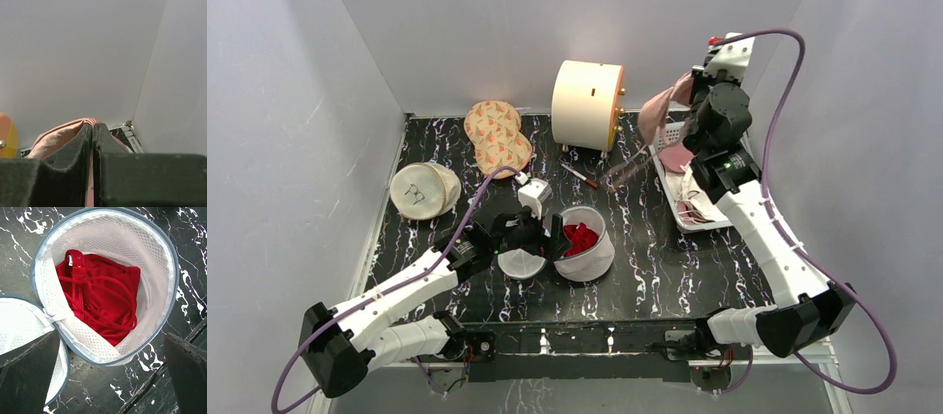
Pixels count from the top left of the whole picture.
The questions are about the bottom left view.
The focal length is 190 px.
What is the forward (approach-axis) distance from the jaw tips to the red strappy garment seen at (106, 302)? That'd be 101 mm.
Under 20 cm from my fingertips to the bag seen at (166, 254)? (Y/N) Y
